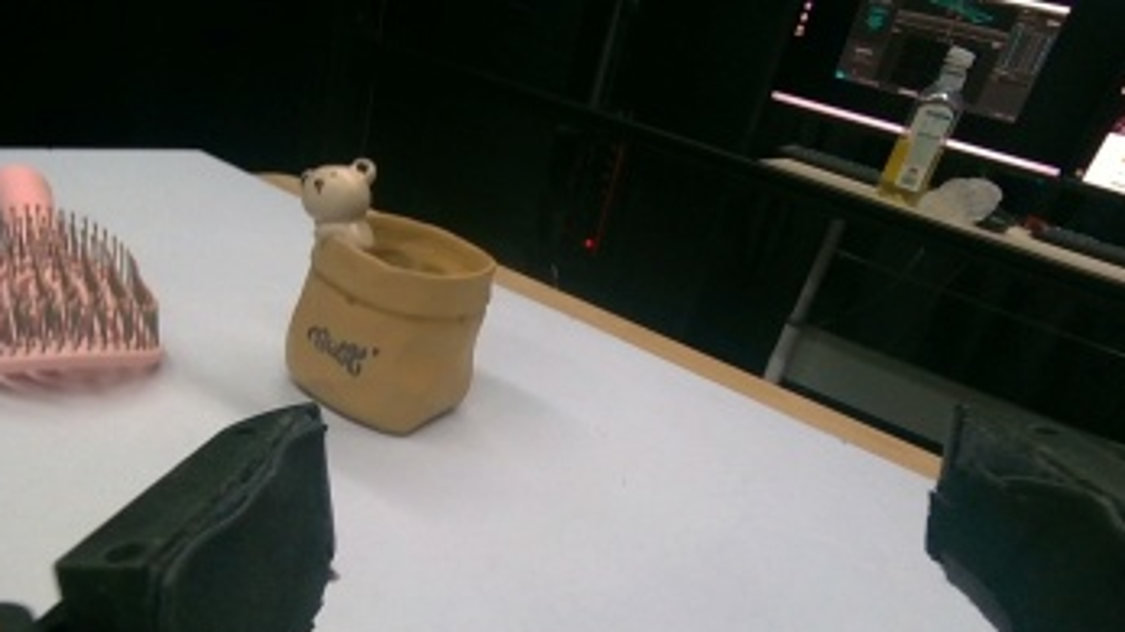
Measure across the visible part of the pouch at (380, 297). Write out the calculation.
Actual size ~ 7.8 cm
Edges: (303, 291), (487, 307)
Size in the image = sqrt((487 - 303)**2 + (307 - 291)**2) = 185 px
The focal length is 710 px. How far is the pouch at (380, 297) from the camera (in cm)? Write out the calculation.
Depth = focal length * actual size / size in the image = 710 * 7.8 / 185 = 29.9 cm
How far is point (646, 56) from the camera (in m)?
1.692
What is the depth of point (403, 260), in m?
0.338
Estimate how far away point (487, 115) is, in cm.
154.6
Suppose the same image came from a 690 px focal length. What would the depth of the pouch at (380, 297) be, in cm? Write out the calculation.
Depth = focal length * actual size / size in the image = 690 * 7.8 / 185 = 29.1 cm
